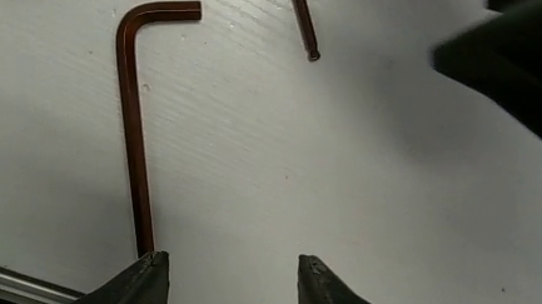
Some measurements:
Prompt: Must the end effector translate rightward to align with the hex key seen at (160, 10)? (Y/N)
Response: N

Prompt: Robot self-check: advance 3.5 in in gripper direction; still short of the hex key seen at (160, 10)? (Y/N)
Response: Y

